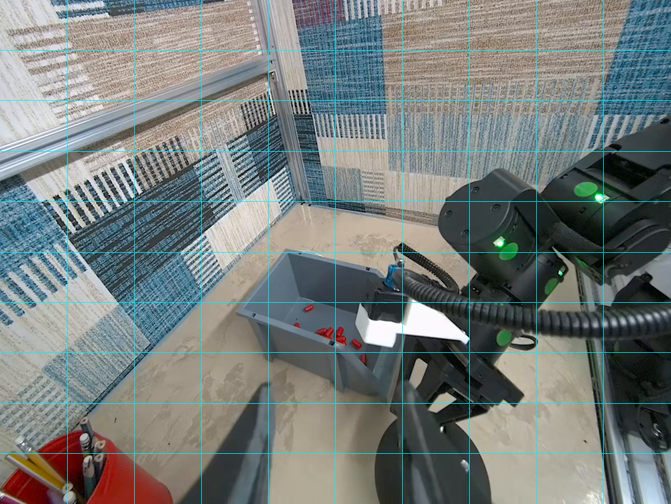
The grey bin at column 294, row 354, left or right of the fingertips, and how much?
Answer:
7.0 centimetres left
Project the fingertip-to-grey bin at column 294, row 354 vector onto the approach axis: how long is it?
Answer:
28.1 centimetres
